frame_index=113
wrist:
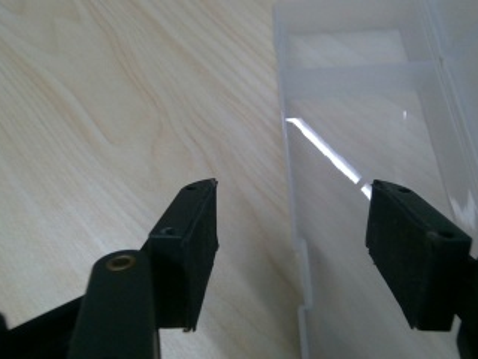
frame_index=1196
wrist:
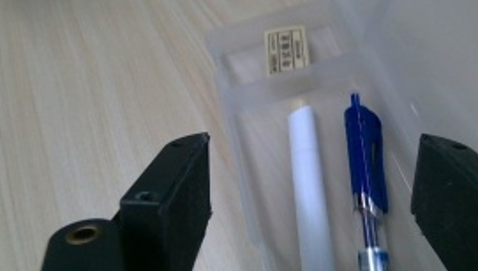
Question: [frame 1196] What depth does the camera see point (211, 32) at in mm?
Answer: approximately 233 mm

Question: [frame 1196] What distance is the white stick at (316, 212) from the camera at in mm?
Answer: approximately 155 mm

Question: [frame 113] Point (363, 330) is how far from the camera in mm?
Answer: approximately 119 mm

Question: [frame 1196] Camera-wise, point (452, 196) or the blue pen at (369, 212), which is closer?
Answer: point (452, 196)

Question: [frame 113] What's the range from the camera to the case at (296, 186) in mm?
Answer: approximately 143 mm

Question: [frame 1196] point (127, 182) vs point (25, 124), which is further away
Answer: point (25, 124)

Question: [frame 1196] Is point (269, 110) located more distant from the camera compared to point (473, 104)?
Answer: yes

